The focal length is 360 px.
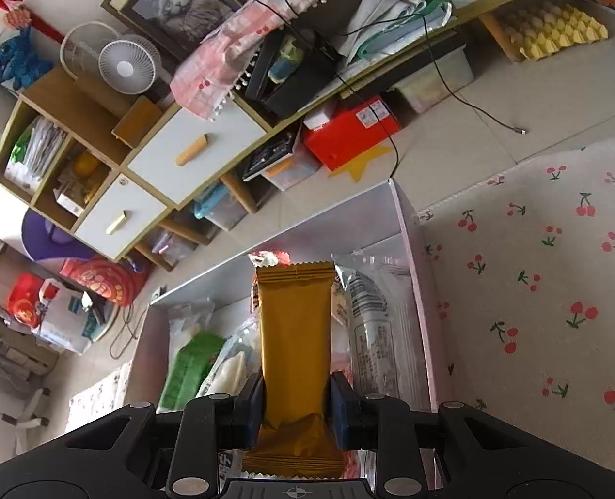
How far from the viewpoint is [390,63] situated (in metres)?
0.728

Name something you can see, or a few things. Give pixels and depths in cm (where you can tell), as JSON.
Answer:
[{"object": "gold packet", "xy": [294, 328], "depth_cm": 13.3}, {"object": "clear packet", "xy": [375, 328]}, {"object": "open box", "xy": [418, 270], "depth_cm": 17.0}, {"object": "green packet", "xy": [190, 367], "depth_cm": 22.4}]

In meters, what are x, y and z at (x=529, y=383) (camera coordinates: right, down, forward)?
(0.103, 0.058, 0.136)

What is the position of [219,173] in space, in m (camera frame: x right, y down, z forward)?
(-0.237, -0.212, 0.959)

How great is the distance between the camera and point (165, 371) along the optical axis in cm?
29.8

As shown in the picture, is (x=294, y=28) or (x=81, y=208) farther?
(x=81, y=208)

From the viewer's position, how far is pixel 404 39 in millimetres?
665

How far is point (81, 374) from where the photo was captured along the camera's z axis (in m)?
1.477

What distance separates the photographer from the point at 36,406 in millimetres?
1651

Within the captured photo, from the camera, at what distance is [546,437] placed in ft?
0.380

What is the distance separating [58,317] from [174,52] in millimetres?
1331

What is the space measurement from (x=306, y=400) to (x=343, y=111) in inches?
32.51

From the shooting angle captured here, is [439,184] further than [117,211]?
No

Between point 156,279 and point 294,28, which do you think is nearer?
point 294,28

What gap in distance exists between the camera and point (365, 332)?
0.513ft

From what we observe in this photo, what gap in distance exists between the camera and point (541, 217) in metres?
0.178

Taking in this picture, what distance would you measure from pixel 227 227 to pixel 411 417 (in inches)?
43.63

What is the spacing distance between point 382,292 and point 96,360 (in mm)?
1677
